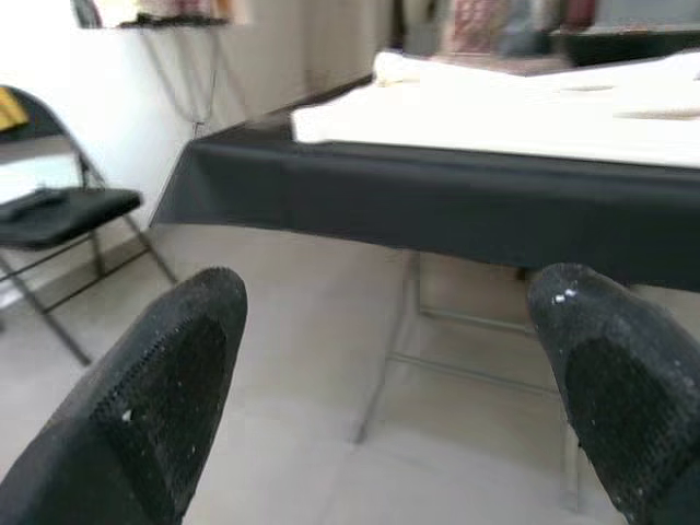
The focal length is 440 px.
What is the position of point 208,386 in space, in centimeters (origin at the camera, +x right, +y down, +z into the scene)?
(-2.5, 2.2, 7.6)

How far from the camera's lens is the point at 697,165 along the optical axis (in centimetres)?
42.8

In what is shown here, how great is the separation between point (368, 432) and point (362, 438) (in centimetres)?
1.9

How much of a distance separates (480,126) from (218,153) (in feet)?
1.05

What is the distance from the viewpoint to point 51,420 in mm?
60

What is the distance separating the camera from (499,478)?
893 mm

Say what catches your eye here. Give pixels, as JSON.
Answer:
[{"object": "black folding chair", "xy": [67, 214]}]

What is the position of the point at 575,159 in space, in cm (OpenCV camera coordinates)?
(24.5, -10.7, 47.8)

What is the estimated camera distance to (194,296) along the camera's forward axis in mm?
79

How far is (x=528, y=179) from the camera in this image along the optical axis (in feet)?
1.50

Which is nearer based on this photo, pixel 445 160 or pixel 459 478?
pixel 445 160

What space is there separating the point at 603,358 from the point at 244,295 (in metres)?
0.07

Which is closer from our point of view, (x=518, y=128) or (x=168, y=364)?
(x=168, y=364)

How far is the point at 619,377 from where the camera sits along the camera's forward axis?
70 millimetres

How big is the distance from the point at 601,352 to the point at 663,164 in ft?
1.54

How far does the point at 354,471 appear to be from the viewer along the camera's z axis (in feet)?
3.05

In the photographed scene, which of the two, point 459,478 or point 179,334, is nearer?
point 179,334

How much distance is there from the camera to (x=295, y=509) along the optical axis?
34.08 inches
